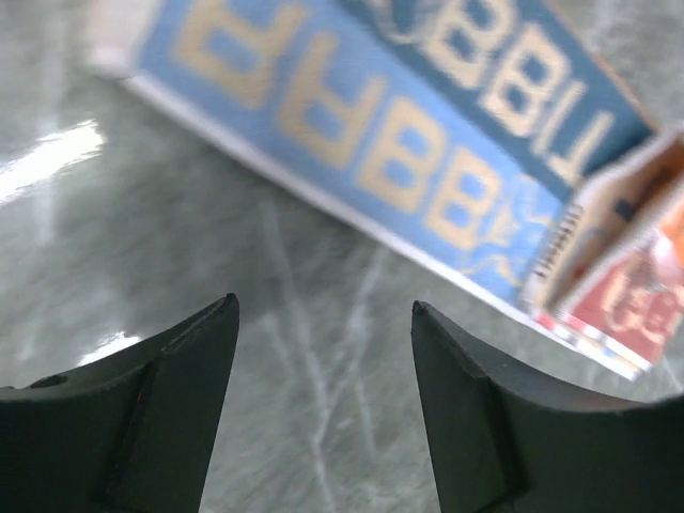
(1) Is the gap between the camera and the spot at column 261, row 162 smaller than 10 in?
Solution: Yes
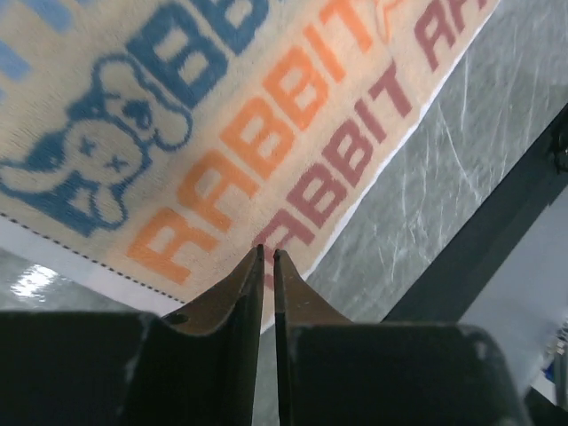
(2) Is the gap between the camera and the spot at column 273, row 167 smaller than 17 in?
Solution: Yes
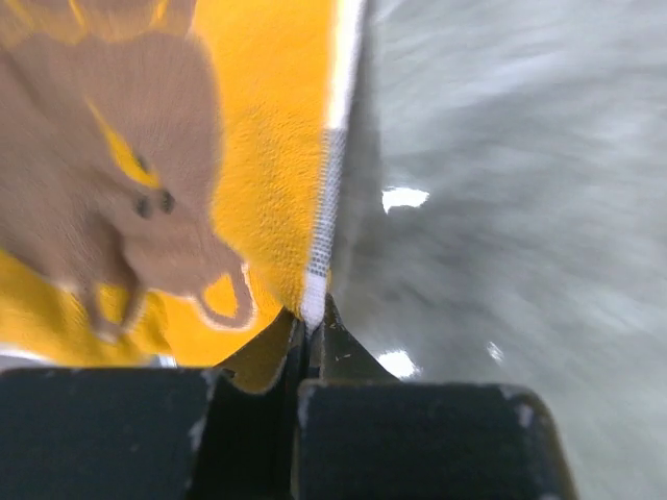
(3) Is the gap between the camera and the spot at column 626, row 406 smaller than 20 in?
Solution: Yes
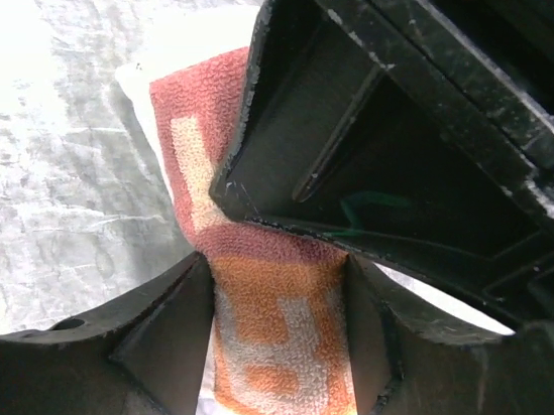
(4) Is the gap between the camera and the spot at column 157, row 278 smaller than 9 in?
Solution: Yes
